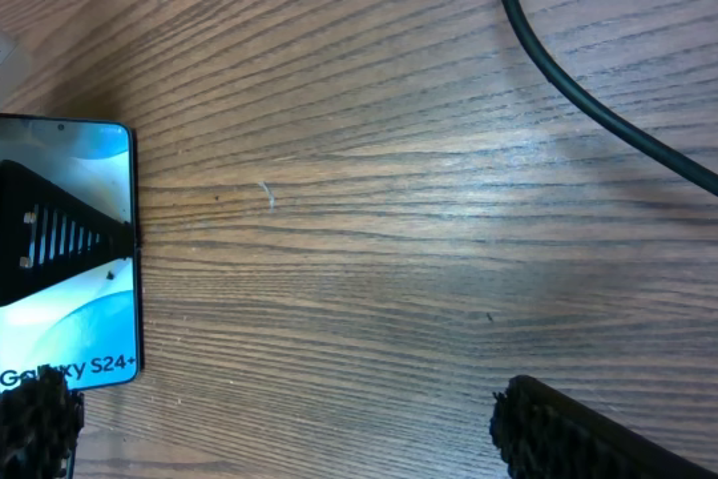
* **lateral correction for the phone near (x=68, y=327):** Left
* **gripper advance to level with the phone near (x=68, y=327):** 13.3 cm
